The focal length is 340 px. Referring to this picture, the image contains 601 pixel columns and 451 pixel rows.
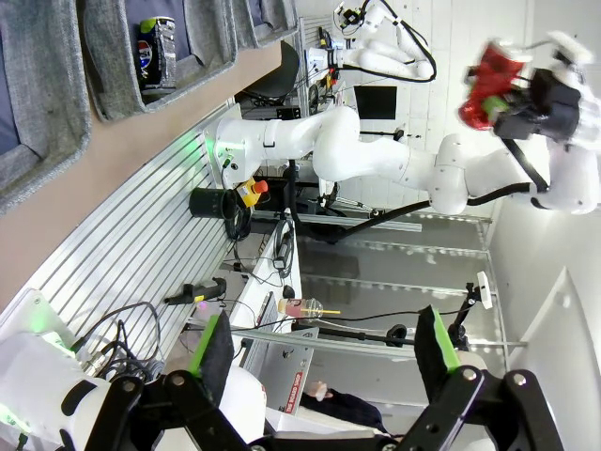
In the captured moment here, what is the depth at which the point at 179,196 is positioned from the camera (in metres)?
0.807

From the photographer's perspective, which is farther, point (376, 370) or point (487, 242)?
point (487, 242)

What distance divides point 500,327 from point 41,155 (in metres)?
3.421

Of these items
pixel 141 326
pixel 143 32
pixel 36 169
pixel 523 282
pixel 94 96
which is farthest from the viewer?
pixel 523 282

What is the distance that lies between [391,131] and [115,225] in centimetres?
315.7

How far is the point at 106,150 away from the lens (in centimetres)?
38.9

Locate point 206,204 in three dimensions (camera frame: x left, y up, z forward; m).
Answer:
(0.251, 0.066, 0.855)

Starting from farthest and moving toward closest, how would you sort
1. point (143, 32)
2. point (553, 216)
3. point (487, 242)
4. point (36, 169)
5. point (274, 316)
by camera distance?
point (487, 242), point (553, 216), point (274, 316), point (143, 32), point (36, 169)

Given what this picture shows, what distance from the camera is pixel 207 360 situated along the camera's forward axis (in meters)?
0.111

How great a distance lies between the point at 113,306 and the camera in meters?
0.596

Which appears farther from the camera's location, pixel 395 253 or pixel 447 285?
pixel 395 253

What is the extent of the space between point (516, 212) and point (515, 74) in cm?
318.0

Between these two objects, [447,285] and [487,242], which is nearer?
[447,285]

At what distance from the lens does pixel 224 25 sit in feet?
1.674

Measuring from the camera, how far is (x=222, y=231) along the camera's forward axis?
104.5 centimetres

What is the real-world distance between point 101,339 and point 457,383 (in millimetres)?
659

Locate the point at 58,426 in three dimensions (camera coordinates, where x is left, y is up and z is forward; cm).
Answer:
(28.1, -22.6, 26.9)

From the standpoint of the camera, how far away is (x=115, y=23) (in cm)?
27.4

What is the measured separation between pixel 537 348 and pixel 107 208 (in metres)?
2.825

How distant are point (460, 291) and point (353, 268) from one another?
3.811 feet

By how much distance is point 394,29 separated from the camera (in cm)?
180.2

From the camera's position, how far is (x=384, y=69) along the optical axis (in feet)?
5.981

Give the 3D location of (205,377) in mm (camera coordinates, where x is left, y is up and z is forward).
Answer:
(33, -50, 105)
